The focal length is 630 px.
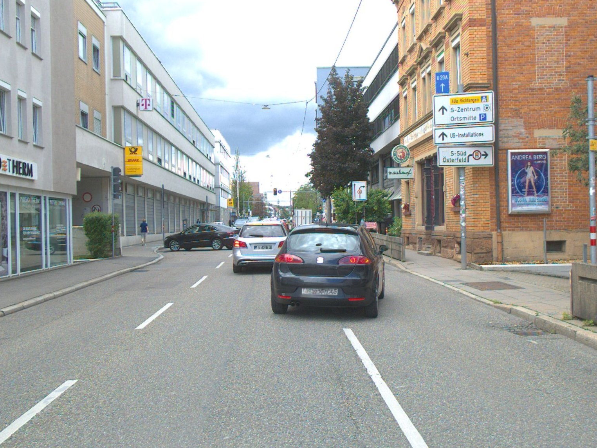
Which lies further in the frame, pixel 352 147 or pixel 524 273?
pixel 352 147

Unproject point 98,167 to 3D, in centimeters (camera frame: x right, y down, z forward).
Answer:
(-1009, -270, 3179)

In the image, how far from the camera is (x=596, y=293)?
8.65 meters

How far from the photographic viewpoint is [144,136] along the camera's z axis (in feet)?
144

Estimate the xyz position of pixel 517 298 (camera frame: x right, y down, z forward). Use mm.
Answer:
(4232, 1370, 12224)

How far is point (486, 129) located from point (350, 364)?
13.5m

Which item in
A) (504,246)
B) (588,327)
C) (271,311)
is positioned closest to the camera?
(588,327)

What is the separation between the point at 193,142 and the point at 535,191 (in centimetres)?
5613

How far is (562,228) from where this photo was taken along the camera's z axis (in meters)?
19.5

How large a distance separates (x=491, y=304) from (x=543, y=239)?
8.51 meters

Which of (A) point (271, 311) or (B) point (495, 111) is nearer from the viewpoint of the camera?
(A) point (271, 311)

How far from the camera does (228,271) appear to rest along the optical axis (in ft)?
65.0

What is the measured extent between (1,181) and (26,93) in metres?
3.28

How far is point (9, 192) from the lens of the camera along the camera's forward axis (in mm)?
18353

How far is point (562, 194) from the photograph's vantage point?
19.5 m

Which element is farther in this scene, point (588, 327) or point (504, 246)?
point (504, 246)

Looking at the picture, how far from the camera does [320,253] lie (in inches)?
375

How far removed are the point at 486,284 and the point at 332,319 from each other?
245 inches

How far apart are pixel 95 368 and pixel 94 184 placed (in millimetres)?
32126

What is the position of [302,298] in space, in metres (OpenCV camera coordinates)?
(0.06, 1.06, 9.46)

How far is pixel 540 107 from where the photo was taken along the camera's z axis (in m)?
18.6

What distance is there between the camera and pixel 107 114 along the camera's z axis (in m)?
37.3

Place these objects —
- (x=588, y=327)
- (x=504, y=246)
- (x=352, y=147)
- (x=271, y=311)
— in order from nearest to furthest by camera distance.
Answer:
(x=588, y=327), (x=271, y=311), (x=504, y=246), (x=352, y=147)
